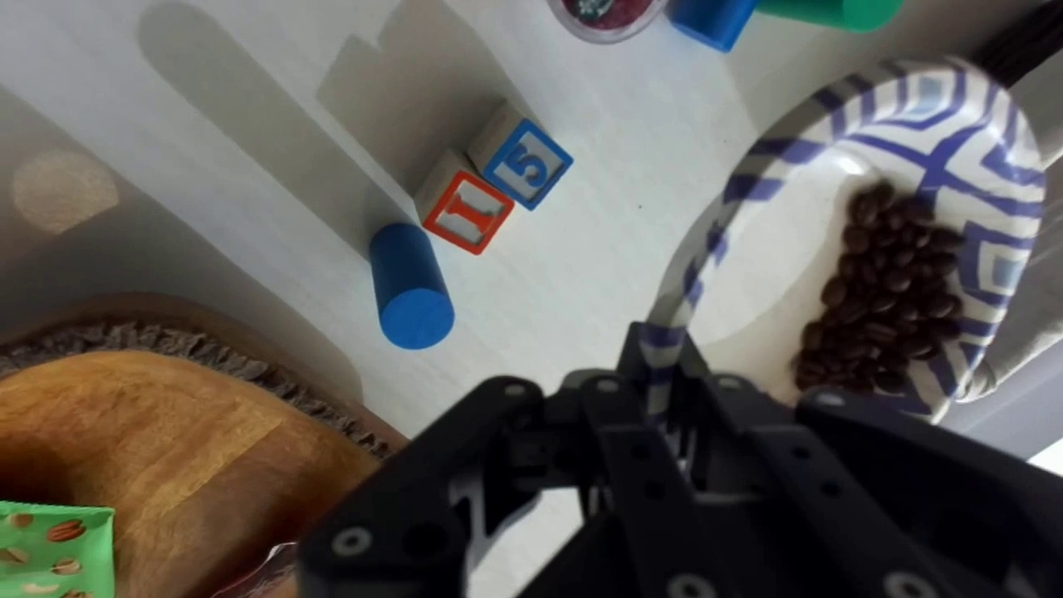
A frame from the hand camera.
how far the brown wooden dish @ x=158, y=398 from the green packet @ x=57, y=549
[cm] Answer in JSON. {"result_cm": 8.1}
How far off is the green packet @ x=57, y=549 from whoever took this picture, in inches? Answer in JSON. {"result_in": 10.7}
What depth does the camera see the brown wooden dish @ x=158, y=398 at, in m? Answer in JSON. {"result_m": 0.272}
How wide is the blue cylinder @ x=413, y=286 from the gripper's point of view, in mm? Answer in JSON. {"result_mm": 27}
